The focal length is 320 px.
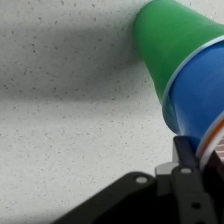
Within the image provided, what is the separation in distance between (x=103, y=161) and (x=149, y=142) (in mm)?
67

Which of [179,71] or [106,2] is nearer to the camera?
[179,71]

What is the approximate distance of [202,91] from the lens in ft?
0.542

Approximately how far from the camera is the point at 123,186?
4.54 inches

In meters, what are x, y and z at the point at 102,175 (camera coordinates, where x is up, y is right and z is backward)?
(-0.090, -0.013, -0.451)

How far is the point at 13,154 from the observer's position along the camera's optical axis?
1.259 ft

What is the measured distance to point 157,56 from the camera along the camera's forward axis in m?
0.235

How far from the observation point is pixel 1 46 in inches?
11.51

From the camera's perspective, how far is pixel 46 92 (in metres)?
0.337

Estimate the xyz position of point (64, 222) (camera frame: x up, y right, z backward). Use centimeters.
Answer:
(-3.4, -1.5, -9.8)

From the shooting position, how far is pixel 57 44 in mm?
304

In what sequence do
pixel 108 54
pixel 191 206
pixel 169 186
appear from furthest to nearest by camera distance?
pixel 108 54 → pixel 169 186 → pixel 191 206

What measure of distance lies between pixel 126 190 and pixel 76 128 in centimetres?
27.2

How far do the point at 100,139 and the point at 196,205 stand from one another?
0.310 m

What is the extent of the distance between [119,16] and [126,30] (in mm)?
17

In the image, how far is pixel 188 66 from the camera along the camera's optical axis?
193mm

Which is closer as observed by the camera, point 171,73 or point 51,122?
point 171,73
